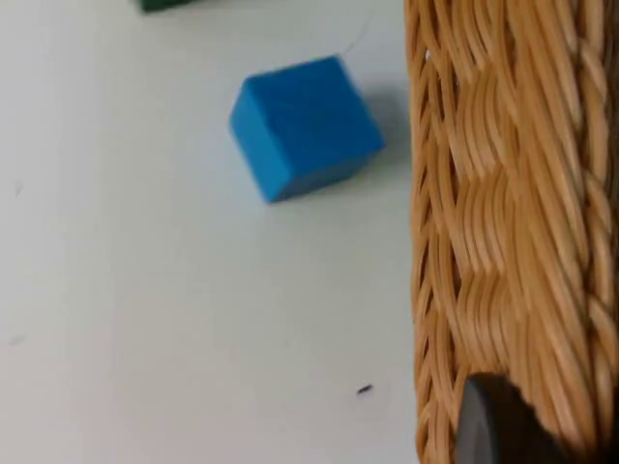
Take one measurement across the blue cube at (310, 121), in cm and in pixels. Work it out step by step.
Physical size: about 6.6 cm
Endpoints: (244, 153), (360, 98)
Apparent size = sqrt((360 - 244)^2 + (153 - 98)^2) = 128 px
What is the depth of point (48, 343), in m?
0.264
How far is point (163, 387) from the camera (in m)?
0.273
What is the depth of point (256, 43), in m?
0.338
